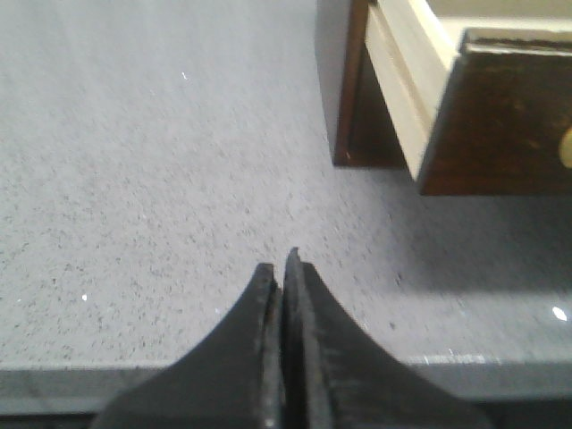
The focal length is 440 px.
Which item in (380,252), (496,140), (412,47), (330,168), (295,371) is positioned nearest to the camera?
(295,371)

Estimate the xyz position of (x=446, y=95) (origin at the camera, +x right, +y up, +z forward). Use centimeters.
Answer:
(5.8, 3.6, 16.1)

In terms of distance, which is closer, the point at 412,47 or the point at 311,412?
the point at 311,412

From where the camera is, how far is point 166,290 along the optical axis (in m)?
0.287

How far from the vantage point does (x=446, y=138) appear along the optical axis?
171 millimetres

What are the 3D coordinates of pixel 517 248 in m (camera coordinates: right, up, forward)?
(0.157, -0.037, 0.300)

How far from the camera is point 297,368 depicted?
0.275 feet

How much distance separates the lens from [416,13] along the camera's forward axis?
0.202 meters

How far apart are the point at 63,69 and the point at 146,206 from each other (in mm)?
201

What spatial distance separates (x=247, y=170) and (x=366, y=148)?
9.5 centimetres

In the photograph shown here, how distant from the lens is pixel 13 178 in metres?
0.349

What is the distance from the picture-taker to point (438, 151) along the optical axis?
0.577ft

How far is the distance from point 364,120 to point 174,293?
0.575ft

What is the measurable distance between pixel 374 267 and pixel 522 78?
168 millimetres

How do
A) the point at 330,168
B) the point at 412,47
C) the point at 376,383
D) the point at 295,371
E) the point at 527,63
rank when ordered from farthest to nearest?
1. the point at 330,168
2. the point at 412,47
3. the point at 527,63
4. the point at 295,371
5. the point at 376,383

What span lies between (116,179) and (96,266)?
7.6 centimetres

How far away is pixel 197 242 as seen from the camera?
1.010ft

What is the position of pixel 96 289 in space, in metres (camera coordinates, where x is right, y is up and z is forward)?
(-0.125, -0.062, 0.290)

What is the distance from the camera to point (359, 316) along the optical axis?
0.272 m

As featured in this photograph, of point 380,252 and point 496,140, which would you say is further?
point 380,252

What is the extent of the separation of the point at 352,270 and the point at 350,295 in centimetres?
1.8

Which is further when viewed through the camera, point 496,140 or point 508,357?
point 508,357

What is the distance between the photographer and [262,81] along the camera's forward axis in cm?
41.5
